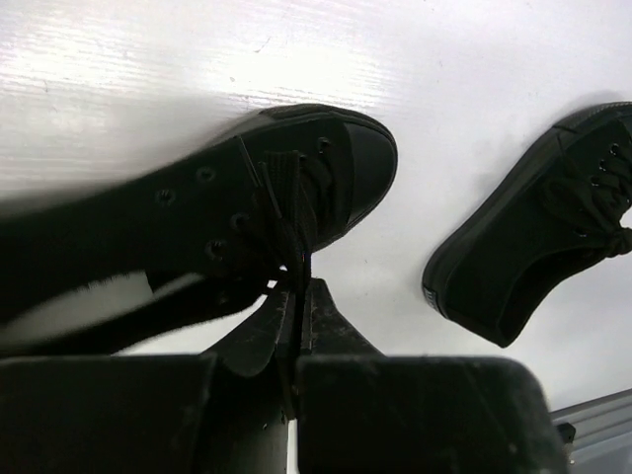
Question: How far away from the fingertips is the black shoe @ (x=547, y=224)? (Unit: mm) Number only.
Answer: 217

